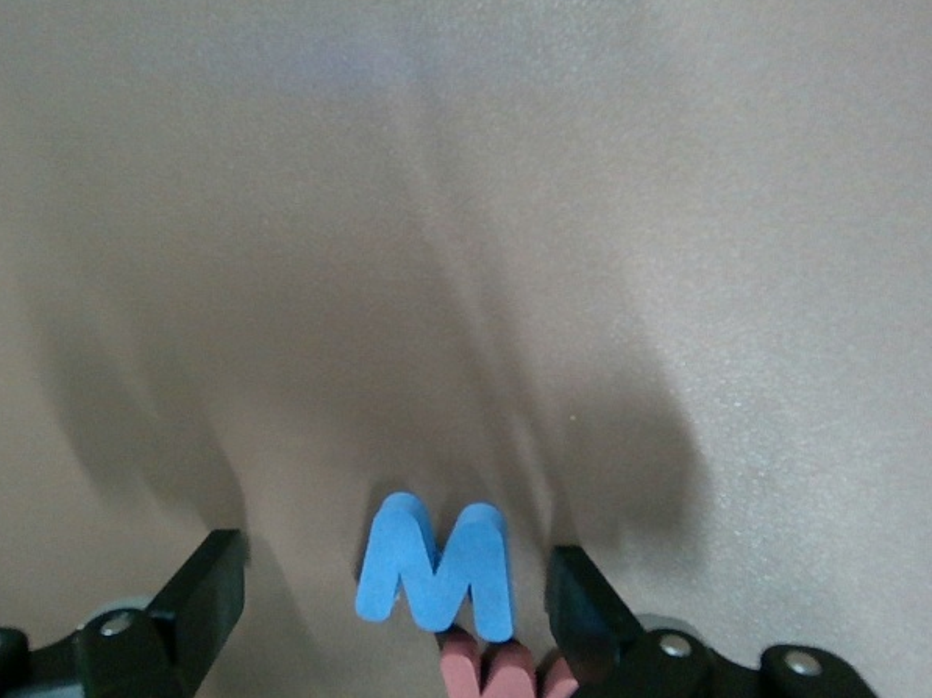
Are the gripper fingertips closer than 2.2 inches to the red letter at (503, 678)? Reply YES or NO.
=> YES.
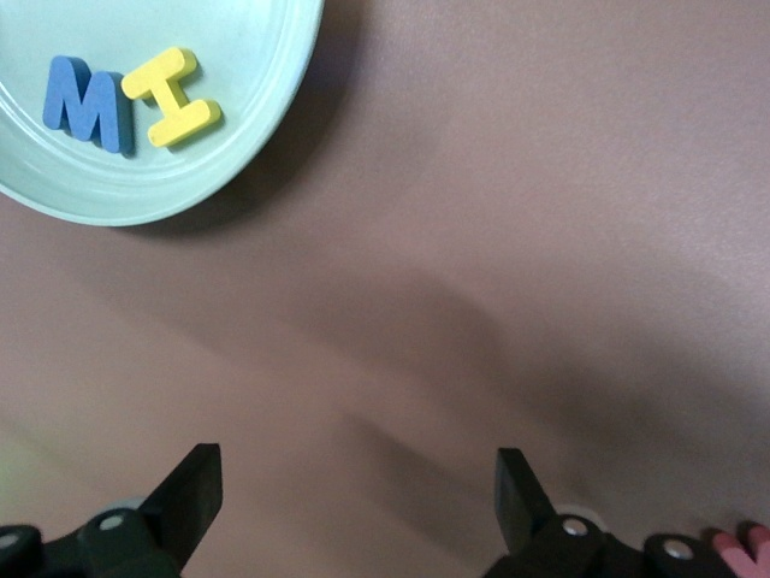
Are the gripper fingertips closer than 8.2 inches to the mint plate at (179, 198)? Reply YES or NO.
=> YES.
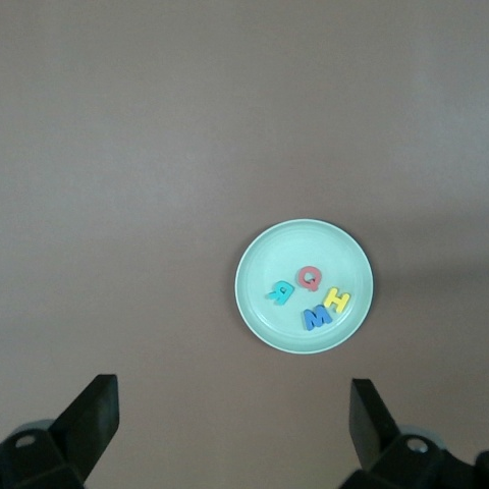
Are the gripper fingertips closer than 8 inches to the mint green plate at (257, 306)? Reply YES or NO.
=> NO.
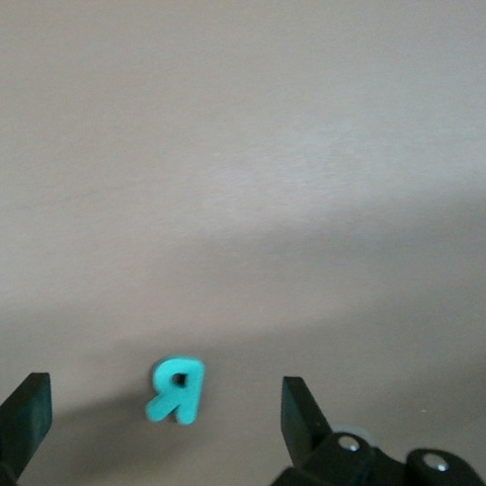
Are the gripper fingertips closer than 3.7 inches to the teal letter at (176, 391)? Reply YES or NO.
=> YES.
